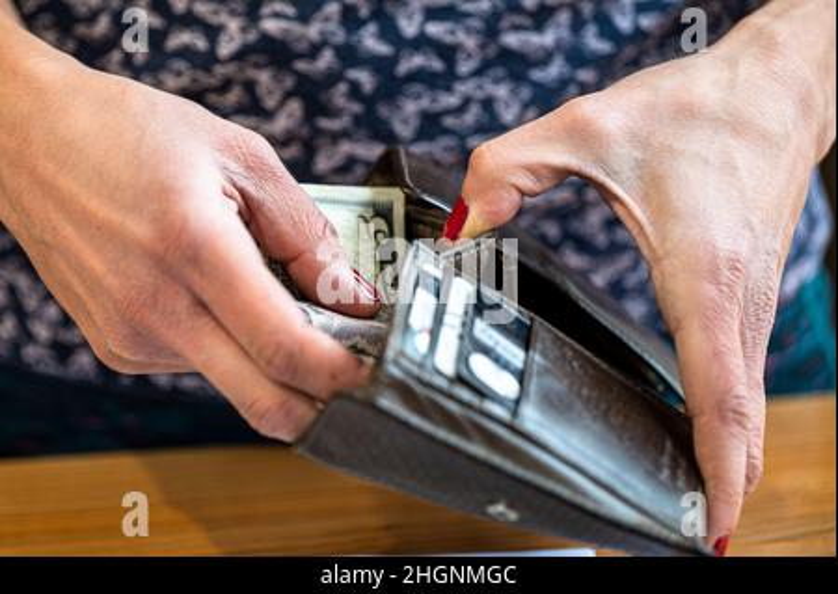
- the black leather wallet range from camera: 506 millimetres
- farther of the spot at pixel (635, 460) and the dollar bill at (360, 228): the dollar bill at (360, 228)
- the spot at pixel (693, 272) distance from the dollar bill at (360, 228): 126 millimetres
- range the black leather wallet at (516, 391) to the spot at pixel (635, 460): 47 millimetres
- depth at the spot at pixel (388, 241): 611 millimetres
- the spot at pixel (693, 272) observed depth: 567 millimetres
